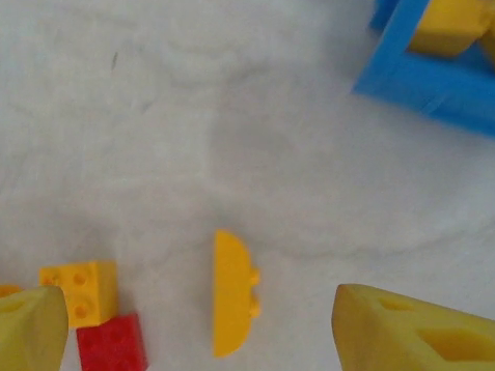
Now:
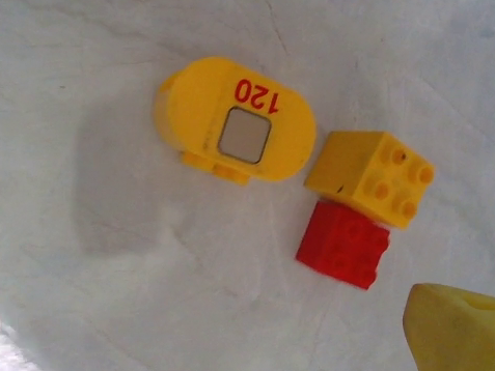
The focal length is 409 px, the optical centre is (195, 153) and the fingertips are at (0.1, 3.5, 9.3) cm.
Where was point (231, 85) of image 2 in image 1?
out of view
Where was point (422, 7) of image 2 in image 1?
[82, 133]
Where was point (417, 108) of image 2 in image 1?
[125, 198]
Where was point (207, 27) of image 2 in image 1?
out of view
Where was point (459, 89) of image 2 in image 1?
[150, 159]
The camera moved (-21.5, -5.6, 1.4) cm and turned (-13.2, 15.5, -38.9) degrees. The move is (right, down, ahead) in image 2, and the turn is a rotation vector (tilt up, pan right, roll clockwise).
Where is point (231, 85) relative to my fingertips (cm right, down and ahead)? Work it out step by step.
In image 1: out of view, so can't triangulate
Estimated depth: about 15.4 cm
Right of the camera = (x - centre x) * depth / focal length = (231 - 195) * 15.4 / 409 = 1.4 cm
Down from the camera = (y - centre y) * depth / focal length = (85 - 153) * 15.4 / 409 = -2.6 cm
Offset = (right, down, depth) - fingertips = (1.4, -2.6, 15.4) - (0.1, 3.5, 9.3) = (1.3, -6.1, 6.1) cm
If I closed now, would that point be between the fingertips? no
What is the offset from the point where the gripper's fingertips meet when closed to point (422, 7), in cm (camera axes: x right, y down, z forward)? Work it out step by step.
In image 1: (82, 133)
Lens distortion: small
Without the rotation = (82, 133) rotated by (13.2, -15.5, 38.9) degrees = (28, -86)
Shift in x = 28 - 422 = -394 px
Pixels from centre = 28 - 195 = -167 px
Depth = (focal length * move right - pixels from centre * move ahead) / shift = (409 * (-21.5) - (-167) * 1.4) / (-394) = (-8793.5 - (-233.8)) / (-394) = -8559.7 / (-394) = 21.7 cm
Right of the camera: about 12.2 cm
Down from the camera: about -7.9 cm
Offset = (right, down, depth) - fingertips = (12.2, -7.9, 21.7) - (0.1, 3.5, 9.3) = (12.1, -11.4, 12.4) cm
If I closed now, would that point be between the fingertips? no
